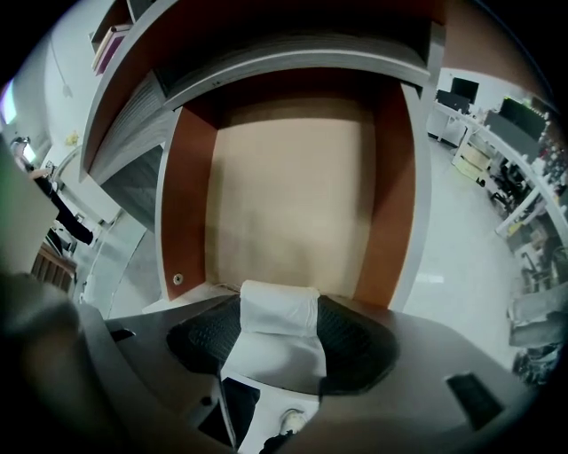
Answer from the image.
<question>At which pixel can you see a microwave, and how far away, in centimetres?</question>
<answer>I don't see the microwave anywhere in the frame.</answer>
